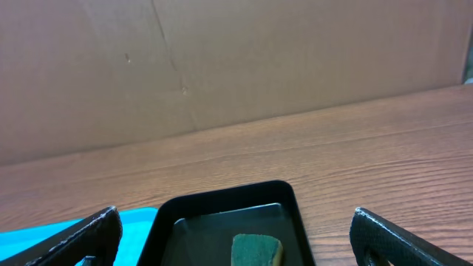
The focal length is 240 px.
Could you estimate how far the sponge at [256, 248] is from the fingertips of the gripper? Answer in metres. 0.187 metres
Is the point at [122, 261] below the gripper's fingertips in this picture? yes
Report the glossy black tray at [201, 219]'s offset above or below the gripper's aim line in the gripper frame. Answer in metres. 0.191 metres down
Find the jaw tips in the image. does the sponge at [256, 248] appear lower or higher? lower
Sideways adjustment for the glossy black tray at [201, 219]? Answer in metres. 0.050 metres to the left
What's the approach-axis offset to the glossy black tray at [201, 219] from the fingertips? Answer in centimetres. 19.5 centimetres
